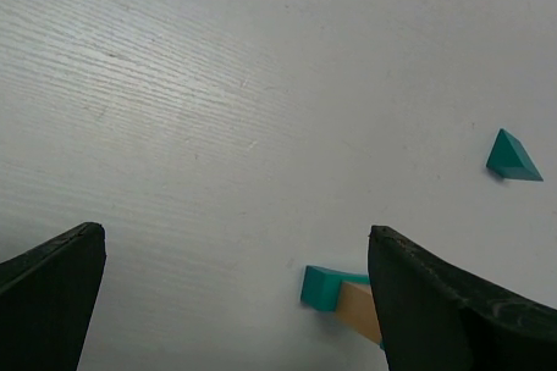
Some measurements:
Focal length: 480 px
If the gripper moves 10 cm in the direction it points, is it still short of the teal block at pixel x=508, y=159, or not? Yes
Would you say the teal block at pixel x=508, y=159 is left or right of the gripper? Right.
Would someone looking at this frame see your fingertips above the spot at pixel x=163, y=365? Yes.
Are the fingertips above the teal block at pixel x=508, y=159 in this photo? No.
